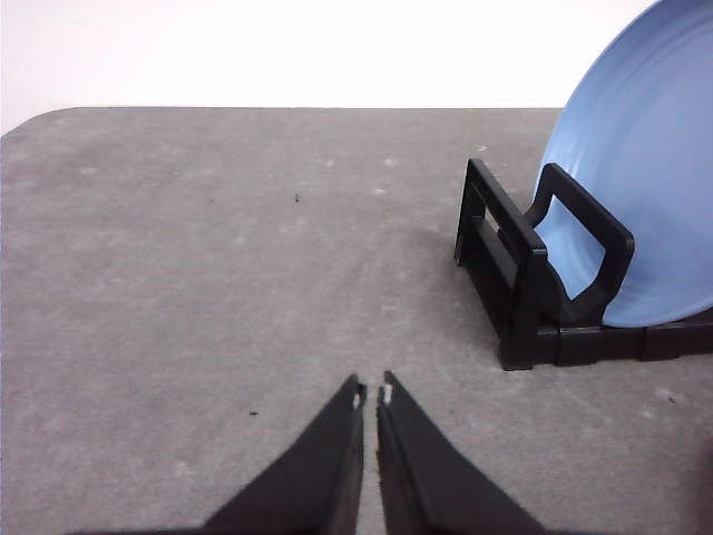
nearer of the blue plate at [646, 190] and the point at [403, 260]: the blue plate at [646, 190]
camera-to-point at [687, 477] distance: 23 cm
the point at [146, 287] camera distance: 35 cm
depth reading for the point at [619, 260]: 26 cm
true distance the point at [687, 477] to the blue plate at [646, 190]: 17 cm
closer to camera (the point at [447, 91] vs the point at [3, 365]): the point at [3, 365]
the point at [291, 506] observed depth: 7 cm
